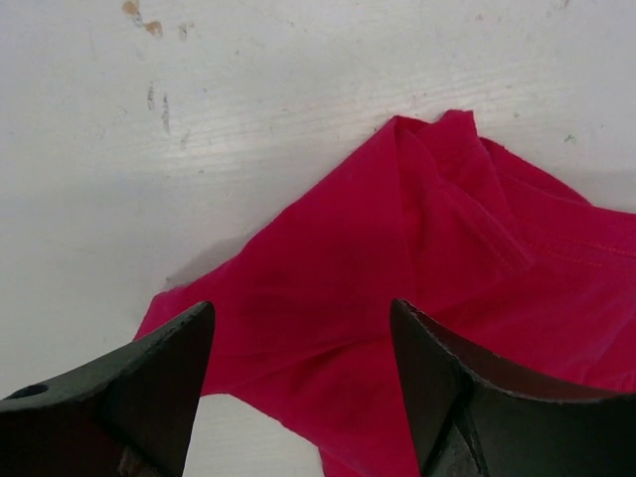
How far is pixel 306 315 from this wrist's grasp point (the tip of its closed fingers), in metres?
0.030

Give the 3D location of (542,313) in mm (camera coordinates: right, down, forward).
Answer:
(103, 34, 181)

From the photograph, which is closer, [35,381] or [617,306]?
[617,306]

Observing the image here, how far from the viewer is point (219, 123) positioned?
8.02 inches

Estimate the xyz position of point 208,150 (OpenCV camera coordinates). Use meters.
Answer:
(-0.062, -0.049, 0.206)

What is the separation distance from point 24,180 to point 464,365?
238 mm

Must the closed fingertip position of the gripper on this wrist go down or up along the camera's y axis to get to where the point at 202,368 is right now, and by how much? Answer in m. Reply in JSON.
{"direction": "down", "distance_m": 0.019}

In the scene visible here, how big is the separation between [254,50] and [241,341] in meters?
0.145

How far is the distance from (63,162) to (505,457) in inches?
9.30

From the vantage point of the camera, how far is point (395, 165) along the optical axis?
184mm

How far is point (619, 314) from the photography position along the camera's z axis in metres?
0.184

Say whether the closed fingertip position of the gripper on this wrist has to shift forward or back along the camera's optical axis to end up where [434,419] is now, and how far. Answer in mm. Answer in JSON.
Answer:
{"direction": "back", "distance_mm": 51}

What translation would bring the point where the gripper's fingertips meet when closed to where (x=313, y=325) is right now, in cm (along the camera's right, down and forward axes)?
(0.3, 1.4, 2.8)

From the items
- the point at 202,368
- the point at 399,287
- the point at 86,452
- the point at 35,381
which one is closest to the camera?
the point at 86,452

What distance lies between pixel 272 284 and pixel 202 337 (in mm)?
54

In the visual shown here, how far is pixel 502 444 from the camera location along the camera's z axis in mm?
62

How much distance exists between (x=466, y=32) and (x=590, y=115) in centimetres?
8.2

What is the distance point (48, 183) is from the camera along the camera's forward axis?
8.21 inches

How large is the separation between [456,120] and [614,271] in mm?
102

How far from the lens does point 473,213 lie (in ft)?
0.560

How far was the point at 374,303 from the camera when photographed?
17.6cm

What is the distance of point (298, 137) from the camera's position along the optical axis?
0.676 ft

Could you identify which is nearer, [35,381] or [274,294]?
[274,294]

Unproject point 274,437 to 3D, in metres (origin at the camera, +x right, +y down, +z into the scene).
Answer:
(-0.031, 0.124, 0.243)

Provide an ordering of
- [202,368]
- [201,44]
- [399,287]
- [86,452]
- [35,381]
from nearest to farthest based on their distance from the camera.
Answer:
[86,452] < [202,368] < [399,287] < [201,44] < [35,381]

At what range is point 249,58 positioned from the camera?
19.7cm

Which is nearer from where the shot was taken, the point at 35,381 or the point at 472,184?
the point at 472,184
